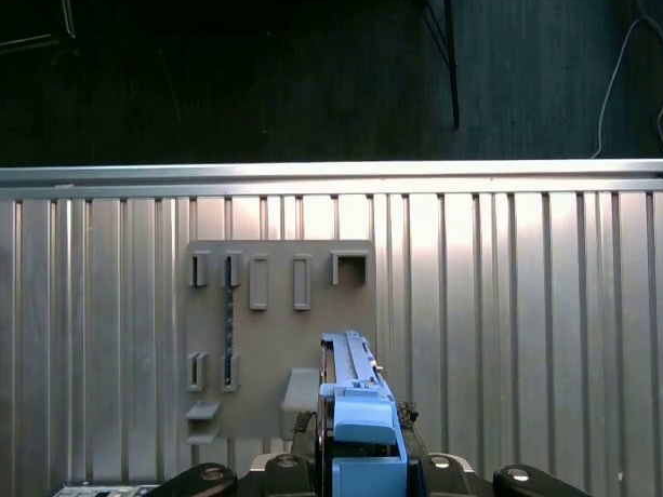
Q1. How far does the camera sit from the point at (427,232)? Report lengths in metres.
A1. Somewhere near 0.479 metres.

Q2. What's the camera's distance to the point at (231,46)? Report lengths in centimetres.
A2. Around 128.9 centimetres.

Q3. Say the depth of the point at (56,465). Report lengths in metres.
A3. It's roughly 0.466 metres from the lens.

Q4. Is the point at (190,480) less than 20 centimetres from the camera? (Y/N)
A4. Y

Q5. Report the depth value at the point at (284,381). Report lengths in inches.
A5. Roughly 18.2 inches from the viewpoint.

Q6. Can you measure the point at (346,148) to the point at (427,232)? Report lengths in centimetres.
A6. Somewhere around 84.1 centimetres.

